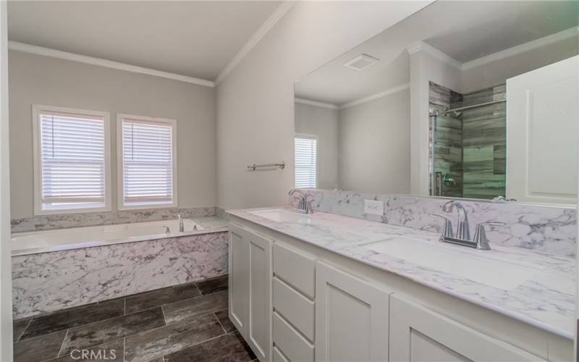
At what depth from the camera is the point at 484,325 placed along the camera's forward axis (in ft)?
1.97

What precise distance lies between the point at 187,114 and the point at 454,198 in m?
3.91

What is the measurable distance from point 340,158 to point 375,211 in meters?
0.50

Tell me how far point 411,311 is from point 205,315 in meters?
1.99

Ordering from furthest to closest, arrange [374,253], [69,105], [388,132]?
[69,105], [388,132], [374,253]

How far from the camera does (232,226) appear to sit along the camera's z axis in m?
1.98

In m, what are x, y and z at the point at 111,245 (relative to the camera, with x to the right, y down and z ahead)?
(-1.76, 0.63, 2.51)

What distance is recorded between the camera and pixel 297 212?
6.77ft

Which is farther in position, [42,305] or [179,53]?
[179,53]

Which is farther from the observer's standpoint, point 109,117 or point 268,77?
point 109,117

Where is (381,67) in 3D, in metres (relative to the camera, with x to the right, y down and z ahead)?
(0.57, -0.70, 1.58)

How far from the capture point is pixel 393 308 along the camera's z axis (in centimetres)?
78

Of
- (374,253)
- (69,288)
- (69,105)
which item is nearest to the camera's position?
(374,253)

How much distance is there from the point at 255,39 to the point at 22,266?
3.11 m

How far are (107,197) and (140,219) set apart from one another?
20.3 inches

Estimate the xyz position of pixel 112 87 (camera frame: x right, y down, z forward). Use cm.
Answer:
(-245, -129, 352)

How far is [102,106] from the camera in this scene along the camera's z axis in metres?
3.46

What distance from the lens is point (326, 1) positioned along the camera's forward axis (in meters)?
1.91

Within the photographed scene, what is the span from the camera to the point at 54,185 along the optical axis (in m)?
3.22

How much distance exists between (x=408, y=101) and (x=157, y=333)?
7.84 ft

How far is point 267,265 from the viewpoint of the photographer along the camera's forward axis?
4.82 ft

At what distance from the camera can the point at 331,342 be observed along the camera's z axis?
102cm

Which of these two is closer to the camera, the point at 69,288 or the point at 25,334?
the point at 25,334
